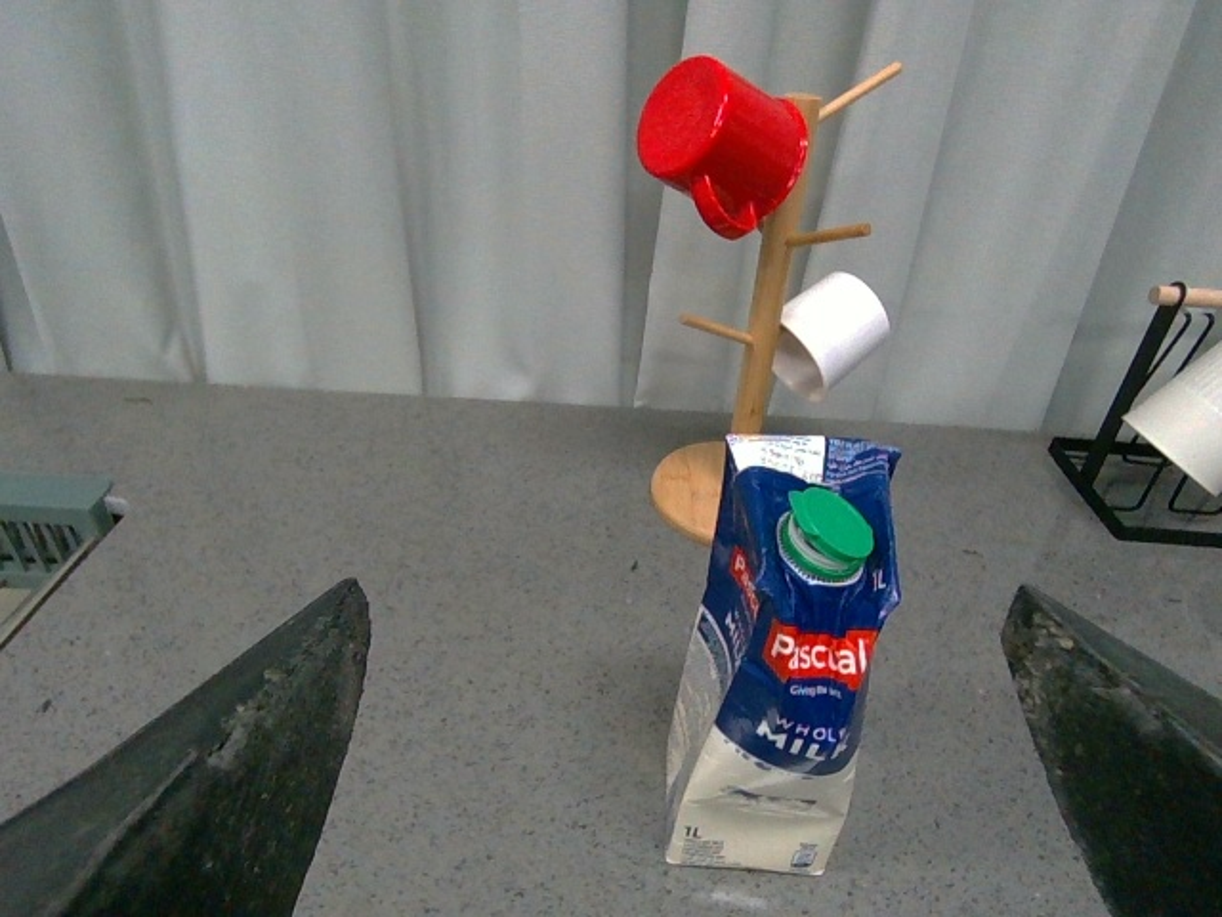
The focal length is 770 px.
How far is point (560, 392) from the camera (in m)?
0.710
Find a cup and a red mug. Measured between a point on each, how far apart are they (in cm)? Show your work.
Cup: at (833, 323), depth ≈ 51.0 cm
Red mug: at (722, 142), depth ≈ 38.9 cm
Difference in the image plane ≈ 11.5 cm
Depth difference = 51.0 − 38.9 = 12.1 cm
Distance = √(difference in the image plane² + depth difference²) = √(11.5² + 12.1²) = 16.7 cm
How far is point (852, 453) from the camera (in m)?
0.286
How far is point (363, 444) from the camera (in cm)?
64.0
